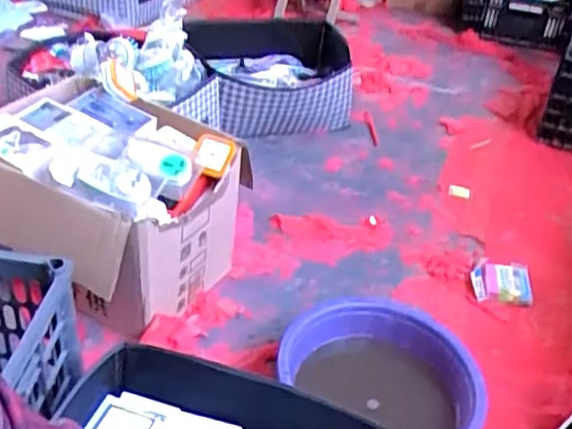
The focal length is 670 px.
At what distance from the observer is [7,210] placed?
1.055 metres

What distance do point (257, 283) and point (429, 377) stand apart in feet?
1.192

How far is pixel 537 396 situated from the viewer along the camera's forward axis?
1.217 meters

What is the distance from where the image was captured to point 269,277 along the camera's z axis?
50.48 inches

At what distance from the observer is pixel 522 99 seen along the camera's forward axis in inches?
79.90

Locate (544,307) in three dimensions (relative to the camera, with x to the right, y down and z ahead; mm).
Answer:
(500, 179, 1313)

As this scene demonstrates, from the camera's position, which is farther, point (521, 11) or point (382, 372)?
point (521, 11)

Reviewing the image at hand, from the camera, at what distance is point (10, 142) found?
3.512 feet

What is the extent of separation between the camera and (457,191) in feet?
5.060

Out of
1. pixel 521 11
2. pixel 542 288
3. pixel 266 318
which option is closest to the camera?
pixel 266 318

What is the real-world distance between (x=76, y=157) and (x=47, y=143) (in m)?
0.076

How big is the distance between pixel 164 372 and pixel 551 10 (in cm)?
181.3

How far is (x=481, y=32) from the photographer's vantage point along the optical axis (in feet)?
7.266

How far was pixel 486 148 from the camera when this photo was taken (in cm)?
173.4

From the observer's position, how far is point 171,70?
1.597 metres

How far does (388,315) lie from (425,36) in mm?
1689

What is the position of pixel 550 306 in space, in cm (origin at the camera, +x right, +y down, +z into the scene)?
(51.4, 17.8, 131.9)

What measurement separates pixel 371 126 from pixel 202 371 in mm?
1092

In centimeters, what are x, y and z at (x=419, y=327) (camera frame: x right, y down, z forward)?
(21.1, 18.0, 107.1)

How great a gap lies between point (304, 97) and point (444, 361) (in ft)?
2.733

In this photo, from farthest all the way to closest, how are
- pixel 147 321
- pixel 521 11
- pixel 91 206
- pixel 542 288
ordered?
pixel 521 11, pixel 542 288, pixel 147 321, pixel 91 206

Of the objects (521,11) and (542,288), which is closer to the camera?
(542,288)

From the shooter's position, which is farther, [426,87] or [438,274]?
[426,87]
